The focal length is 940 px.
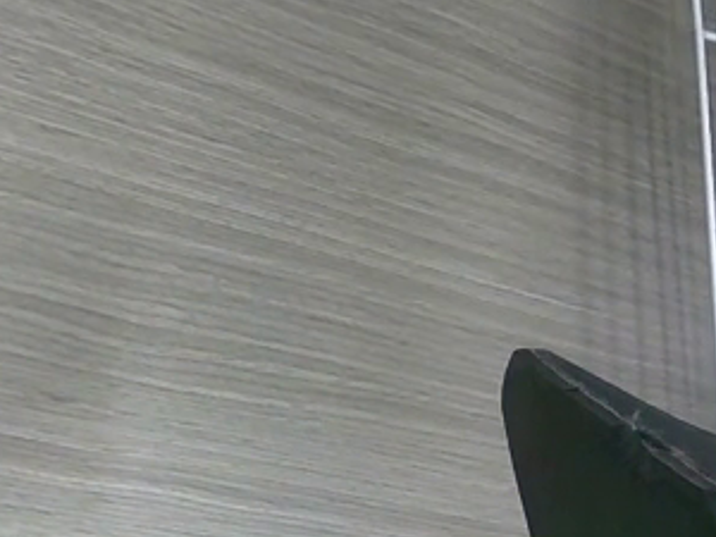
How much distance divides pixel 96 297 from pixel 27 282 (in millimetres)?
24

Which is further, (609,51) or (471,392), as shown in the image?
(609,51)

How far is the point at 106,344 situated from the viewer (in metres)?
0.308

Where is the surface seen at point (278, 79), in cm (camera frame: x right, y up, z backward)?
(-3.1, 7.2, -35.7)

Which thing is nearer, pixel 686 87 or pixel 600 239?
pixel 600 239

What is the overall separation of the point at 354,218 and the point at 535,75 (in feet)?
0.391

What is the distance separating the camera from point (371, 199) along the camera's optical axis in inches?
14.55

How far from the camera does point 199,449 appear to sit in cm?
31.8

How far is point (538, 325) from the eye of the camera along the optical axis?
15.82 inches

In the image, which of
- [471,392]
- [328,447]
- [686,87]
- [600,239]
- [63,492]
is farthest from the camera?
[686,87]

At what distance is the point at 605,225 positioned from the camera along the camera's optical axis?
43.0 cm

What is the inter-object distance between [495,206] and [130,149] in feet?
0.518

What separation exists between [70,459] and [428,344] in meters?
0.146

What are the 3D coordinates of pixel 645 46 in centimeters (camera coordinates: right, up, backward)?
(13.6, 10.6, -46.1)

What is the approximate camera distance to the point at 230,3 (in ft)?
1.151

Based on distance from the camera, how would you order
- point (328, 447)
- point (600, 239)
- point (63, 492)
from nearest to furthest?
point (63, 492)
point (328, 447)
point (600, 239)

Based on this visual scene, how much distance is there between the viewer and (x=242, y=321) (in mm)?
334

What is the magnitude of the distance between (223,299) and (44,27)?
0.372 ft

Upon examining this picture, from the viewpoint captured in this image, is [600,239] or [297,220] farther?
[600,239]

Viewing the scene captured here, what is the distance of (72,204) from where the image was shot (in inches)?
12.14

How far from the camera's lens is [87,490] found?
0.297 m

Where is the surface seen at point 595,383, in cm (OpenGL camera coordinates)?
(3.2, -1.5, -13.0)

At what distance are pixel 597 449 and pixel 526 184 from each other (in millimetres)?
301
